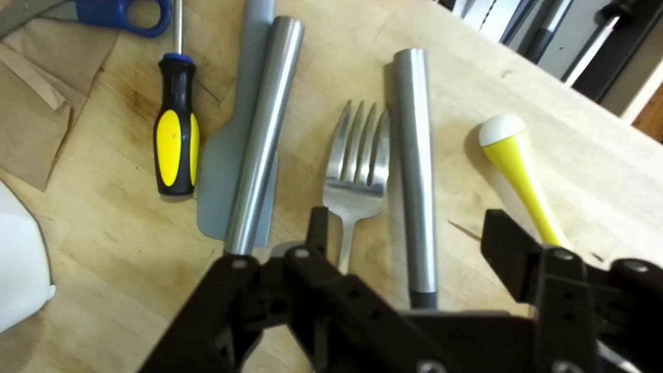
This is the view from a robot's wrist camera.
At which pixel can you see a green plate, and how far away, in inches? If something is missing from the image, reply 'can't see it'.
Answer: can't see it
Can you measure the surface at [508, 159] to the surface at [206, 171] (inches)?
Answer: 7.9 inches
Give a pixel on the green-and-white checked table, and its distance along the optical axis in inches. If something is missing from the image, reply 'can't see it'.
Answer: can't see it
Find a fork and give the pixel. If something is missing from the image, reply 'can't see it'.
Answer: [358, 191]
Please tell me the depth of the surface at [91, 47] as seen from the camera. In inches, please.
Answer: 10.7 inches
